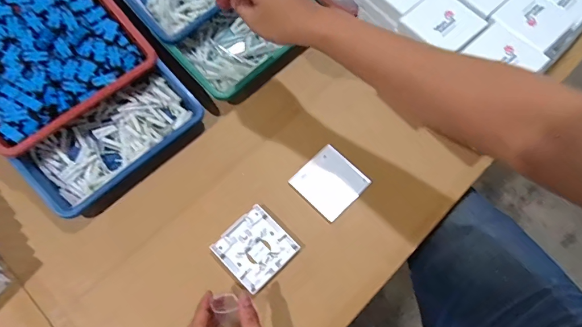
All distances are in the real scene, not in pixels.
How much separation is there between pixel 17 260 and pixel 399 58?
545 millimetres

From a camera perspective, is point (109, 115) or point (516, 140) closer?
point (516, 140)

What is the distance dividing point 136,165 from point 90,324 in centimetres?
21.3

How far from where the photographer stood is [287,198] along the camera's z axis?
1.810 ft

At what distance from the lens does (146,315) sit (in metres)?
0.508

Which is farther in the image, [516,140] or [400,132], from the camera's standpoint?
[400,132]

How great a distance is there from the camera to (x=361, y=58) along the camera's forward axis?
410mm

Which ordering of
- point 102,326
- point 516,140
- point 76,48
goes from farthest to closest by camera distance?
point 76,48 > point 102,326 > point 516,140

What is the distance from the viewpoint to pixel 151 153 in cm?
55.5

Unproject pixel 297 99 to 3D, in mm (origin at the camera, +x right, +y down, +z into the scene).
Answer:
(11, -105, 625)

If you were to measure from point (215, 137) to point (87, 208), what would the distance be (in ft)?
0.656

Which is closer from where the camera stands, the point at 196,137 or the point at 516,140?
the point at 516,140

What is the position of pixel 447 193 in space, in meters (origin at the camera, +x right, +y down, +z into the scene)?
(0.231, 0.045, 0.553)

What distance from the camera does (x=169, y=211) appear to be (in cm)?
57.9

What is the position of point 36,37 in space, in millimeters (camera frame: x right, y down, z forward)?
(-345, -171, 539)

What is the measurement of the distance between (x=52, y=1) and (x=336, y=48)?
410 mm

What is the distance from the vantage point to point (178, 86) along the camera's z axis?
575 mm

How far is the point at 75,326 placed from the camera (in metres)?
0.491

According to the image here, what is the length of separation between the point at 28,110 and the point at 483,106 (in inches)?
22.02

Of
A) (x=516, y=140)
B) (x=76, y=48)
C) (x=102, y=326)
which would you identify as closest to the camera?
(x=516, y=140)

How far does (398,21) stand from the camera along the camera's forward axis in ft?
1.724

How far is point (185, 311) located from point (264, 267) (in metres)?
0.124

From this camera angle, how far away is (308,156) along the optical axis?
0.573m
